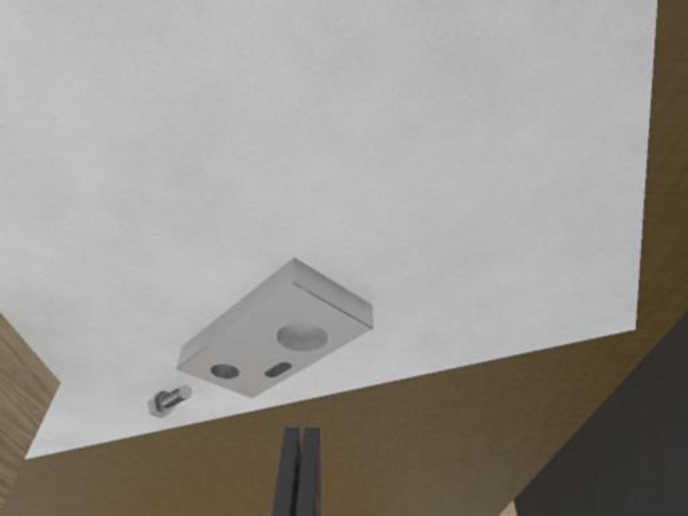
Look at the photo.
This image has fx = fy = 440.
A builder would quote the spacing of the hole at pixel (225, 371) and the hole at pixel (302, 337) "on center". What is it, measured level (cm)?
5 cm
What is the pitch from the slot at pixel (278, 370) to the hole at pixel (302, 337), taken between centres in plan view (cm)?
3 cm
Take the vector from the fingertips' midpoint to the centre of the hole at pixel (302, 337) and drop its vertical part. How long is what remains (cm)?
4 cm
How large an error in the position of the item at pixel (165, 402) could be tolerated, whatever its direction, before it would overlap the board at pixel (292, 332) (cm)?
3 cm
